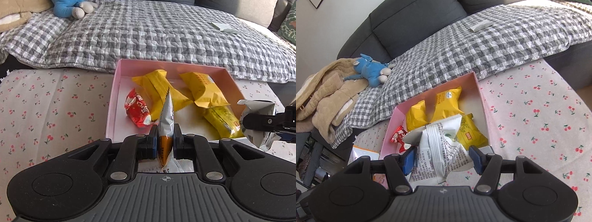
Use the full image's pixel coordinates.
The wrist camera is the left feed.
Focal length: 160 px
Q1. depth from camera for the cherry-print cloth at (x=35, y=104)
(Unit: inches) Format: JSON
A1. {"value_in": 9.9}

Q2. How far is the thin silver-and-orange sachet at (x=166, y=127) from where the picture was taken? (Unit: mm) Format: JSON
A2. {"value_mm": 121}

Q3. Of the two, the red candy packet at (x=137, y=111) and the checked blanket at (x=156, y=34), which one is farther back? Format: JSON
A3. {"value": "checked blanket"}

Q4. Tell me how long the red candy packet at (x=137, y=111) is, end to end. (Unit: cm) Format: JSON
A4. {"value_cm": 6.0}

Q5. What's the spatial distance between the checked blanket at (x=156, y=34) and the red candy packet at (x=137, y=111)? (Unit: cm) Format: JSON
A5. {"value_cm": 23.6}

